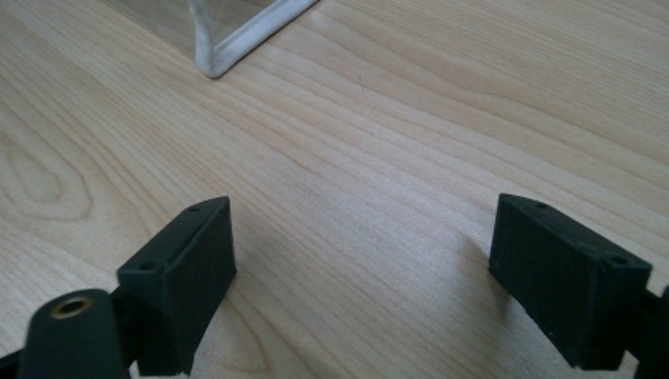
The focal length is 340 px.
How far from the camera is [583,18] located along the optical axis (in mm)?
159

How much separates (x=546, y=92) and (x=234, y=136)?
0.124m

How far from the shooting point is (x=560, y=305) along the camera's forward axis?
6.5 cm

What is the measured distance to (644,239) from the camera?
0.106 meters

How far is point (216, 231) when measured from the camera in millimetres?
76

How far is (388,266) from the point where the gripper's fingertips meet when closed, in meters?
0.021

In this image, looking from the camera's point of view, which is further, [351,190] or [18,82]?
[18,82]

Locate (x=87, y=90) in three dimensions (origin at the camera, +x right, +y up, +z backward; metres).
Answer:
(-0.100, 0.040, -0.138)

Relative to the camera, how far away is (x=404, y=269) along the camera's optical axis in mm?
102

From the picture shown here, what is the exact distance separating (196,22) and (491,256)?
0.126m

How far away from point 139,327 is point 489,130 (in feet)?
0.405

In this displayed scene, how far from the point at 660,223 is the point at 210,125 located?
0.511 feet

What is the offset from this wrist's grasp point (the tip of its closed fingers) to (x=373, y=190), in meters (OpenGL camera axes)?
(0.004, 0.006, -0.003)

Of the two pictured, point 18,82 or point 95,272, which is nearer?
point 95,272

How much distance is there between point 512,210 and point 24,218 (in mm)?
145

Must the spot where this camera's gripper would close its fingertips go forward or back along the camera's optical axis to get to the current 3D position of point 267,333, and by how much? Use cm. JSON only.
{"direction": "back", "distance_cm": 1.9}

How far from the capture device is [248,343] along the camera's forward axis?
92 millimetres

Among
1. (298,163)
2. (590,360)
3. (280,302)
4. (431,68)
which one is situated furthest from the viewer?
(431,68)

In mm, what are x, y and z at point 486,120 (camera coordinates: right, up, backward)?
(58, 26, -130)

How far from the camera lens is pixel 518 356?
9.0 cm

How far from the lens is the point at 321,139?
125mm

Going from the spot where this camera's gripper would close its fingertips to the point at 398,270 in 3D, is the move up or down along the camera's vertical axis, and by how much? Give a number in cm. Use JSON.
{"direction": "down", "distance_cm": 1.8}

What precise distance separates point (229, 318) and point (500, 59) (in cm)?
14.5

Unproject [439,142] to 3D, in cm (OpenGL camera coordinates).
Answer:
(3.8, 1.7, -12.5)

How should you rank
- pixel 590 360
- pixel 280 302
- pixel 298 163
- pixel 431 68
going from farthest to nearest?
1. pixel 431 68
2. pixel 298 163
3. pixel 280 302
4. pixel 590 360

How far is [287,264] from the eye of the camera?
0.103m

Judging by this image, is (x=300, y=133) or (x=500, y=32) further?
(x=500, y=32)
